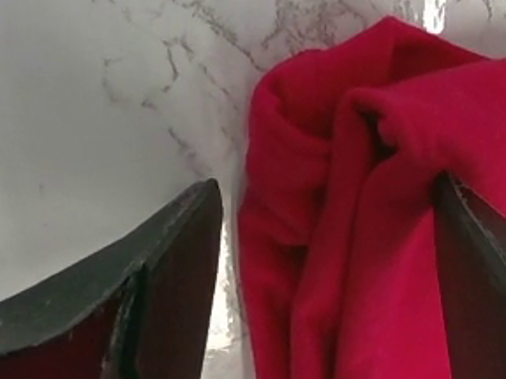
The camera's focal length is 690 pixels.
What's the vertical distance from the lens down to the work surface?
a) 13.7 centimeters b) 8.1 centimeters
a
